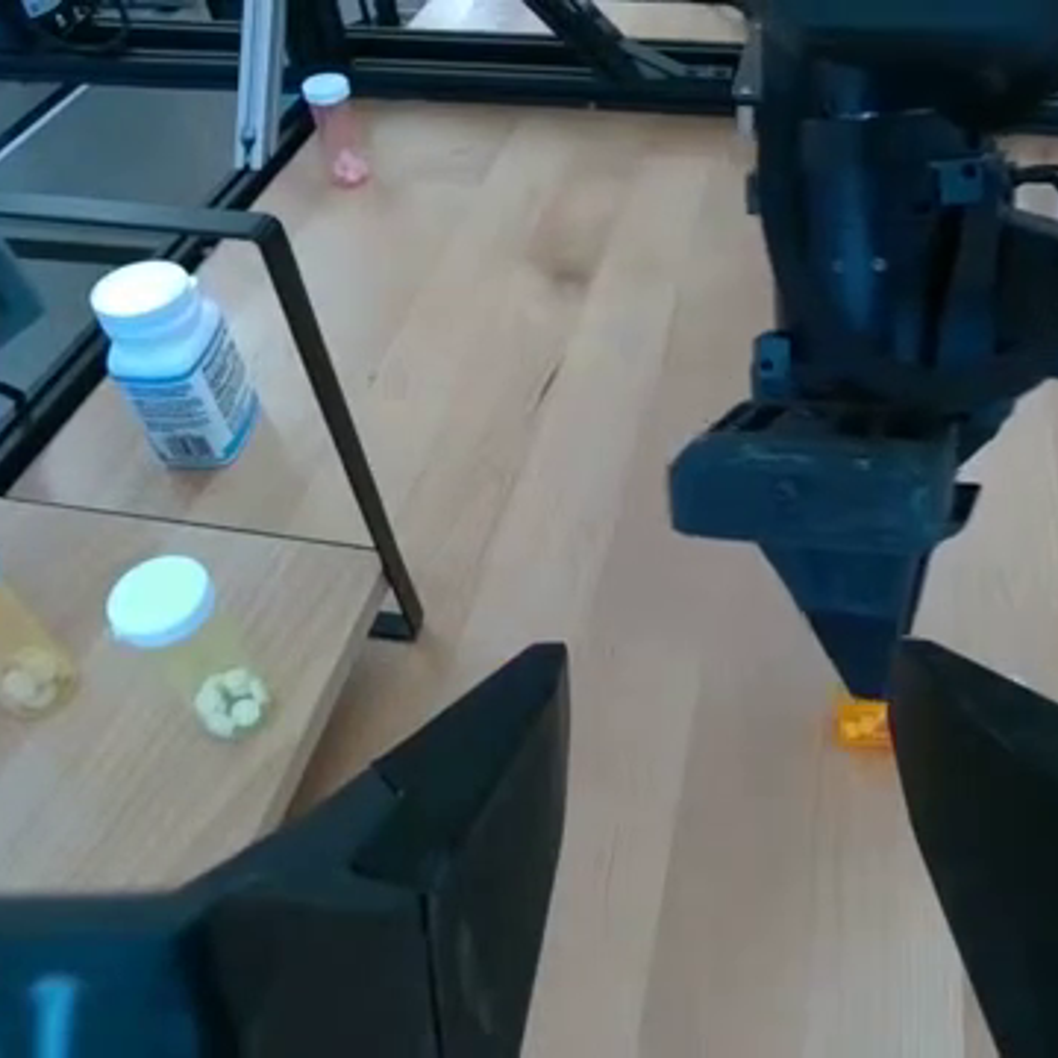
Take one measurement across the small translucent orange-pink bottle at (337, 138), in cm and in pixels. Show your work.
Actual span ~ 6.6 cm
Edge pixels: (322, 76), (349, 187)
Apparent span = sqrt((349 - 322)**2 + (187 - 76)**2) = 114 px
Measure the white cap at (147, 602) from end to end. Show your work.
Actual span ~ 2.8 cm
Edge pixels: (107, 602), (213, 602)
Apparent span = 213 - 107 = 106 px
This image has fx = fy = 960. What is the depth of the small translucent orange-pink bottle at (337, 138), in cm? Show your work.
Distance = focal length * actual span / apparent span = 960 * 6.6 / 114 = 55.6 cm
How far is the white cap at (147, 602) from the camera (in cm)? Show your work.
Distance = focal length * actual span / apparent span = 960 * 2.8 / 106 = 25.4 cm
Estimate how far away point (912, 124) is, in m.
0.191
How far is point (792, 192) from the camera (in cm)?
19.9
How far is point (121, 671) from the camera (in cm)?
31.3
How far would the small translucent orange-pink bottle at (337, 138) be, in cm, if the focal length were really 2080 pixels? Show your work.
Distance = focal length * actual span / apparent span = 2080 * 6.6 / 114 = 120.4 cm
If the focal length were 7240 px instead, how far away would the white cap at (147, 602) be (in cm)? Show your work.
Distance = focal length * actual span / apparent span = 7240 * 2.8 / 106 = 191.2 cm
